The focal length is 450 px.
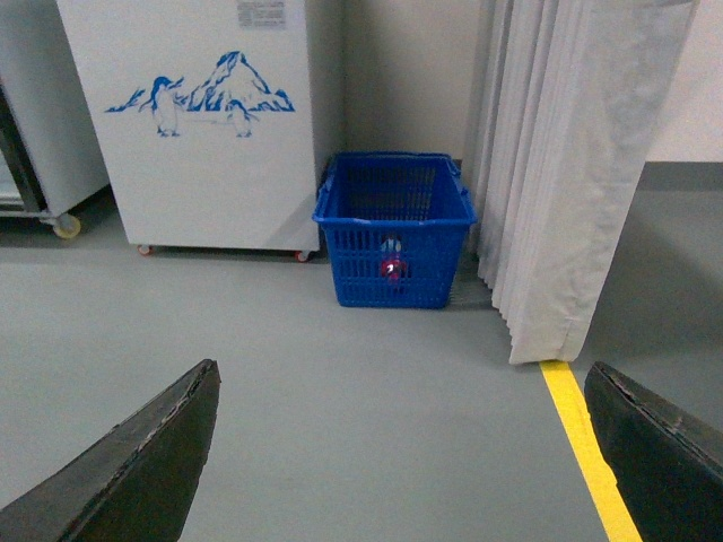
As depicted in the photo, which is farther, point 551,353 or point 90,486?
point 551,353

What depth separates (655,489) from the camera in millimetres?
79

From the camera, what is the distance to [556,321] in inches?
30.99

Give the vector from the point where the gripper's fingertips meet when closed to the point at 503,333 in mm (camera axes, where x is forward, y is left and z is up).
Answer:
(851, -291, -99)

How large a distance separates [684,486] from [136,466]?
0.09 meters

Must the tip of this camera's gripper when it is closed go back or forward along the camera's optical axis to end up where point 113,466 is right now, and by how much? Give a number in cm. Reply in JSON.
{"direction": "back", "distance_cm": 3.2}

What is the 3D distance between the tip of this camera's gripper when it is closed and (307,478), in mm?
658

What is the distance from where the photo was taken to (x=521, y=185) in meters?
0.81

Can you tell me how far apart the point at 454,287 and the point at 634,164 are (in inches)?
20.75

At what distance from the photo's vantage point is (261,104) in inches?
36.57

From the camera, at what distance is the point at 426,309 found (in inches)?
40.26

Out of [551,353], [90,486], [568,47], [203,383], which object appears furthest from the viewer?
[551,353]

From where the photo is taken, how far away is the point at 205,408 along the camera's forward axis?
0.09m

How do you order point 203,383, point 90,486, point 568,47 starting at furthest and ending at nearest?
point 568,47
point 203,383
point 90,486

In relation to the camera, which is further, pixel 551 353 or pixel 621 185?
pixel 551 353

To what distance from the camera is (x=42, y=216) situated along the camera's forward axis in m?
1.16

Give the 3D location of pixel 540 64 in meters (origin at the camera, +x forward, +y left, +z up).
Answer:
(0.702, -0.281, 0.333)

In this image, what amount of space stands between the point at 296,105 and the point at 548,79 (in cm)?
49.3

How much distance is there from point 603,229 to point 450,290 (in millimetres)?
365

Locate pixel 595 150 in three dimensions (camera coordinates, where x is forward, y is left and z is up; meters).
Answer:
(0.634, -0.332, 0.178)

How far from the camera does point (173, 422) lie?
0.08m

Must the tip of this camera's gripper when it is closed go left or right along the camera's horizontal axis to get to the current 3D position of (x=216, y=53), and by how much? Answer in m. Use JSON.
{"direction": "left", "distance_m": 0.294}

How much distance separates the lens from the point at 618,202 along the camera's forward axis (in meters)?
0.66

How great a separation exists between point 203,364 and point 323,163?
1.03m

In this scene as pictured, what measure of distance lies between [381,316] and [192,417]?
923 millimetres

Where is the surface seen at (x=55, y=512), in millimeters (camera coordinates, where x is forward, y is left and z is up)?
(60, 41, -32)
